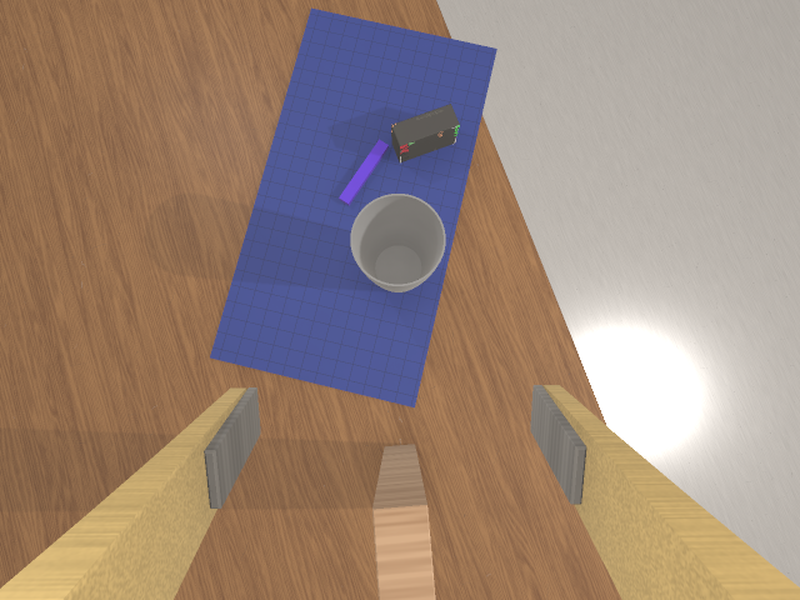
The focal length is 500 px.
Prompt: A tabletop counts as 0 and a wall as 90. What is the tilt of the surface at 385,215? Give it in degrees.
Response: 84

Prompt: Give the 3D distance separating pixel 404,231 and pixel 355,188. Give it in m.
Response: 0.091

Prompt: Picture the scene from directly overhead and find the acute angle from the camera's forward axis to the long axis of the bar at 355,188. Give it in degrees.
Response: 33

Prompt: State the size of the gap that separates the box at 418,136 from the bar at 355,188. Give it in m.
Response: 0.005

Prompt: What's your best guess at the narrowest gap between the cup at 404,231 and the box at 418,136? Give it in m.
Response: 0.092

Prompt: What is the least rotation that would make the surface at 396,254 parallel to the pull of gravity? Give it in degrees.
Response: 90

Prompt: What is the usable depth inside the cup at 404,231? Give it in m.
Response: 0.124

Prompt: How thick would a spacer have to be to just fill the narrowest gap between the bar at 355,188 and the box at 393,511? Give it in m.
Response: 0.275

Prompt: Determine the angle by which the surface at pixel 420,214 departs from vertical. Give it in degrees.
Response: 5

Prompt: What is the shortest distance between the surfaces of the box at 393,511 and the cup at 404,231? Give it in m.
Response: 0.153

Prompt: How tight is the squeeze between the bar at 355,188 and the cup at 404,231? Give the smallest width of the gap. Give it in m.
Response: 0.065

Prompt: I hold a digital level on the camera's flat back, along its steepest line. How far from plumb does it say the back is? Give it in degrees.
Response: 82

